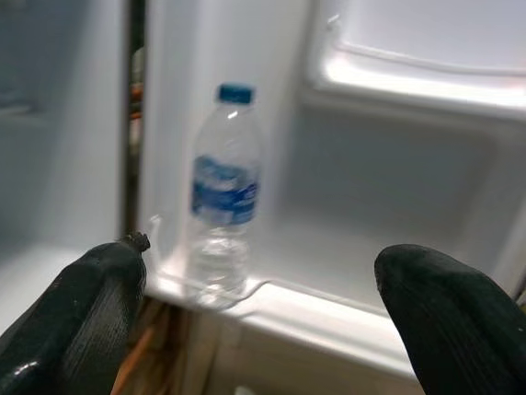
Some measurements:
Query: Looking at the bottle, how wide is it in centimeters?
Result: 6.4cm
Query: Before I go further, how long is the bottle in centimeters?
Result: 22.3cm
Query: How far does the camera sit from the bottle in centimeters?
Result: 37.0cm
